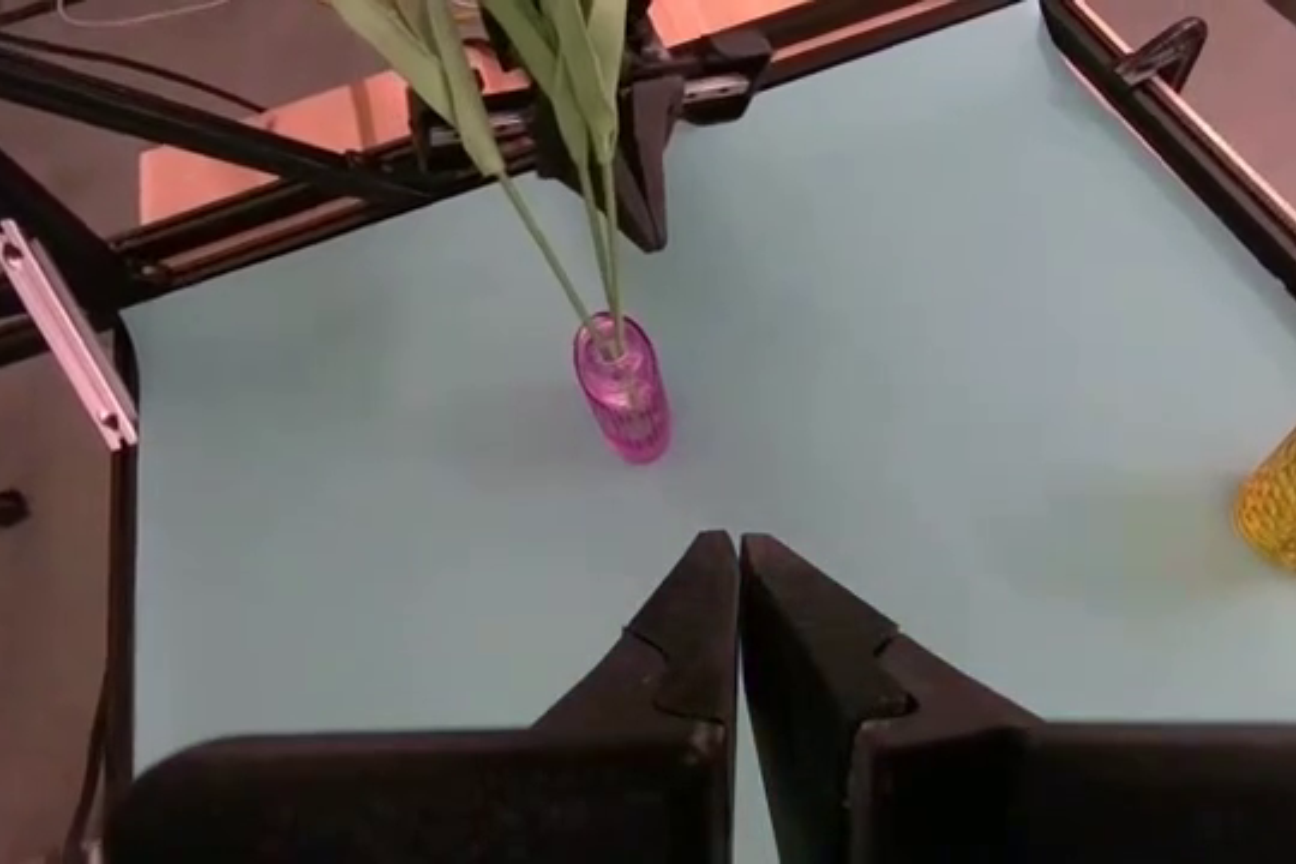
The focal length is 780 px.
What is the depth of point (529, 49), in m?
0.33
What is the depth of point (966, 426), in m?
0.46
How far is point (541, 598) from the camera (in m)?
0.44
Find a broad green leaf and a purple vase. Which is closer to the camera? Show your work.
Broad green leaf: at (474, 123), depth ≈ 33.5 cm
Purple vase: at (622, 380), depth ≈ 41.8 cm
Depths: 33.5 < 41.8
Answer: broad green leaf
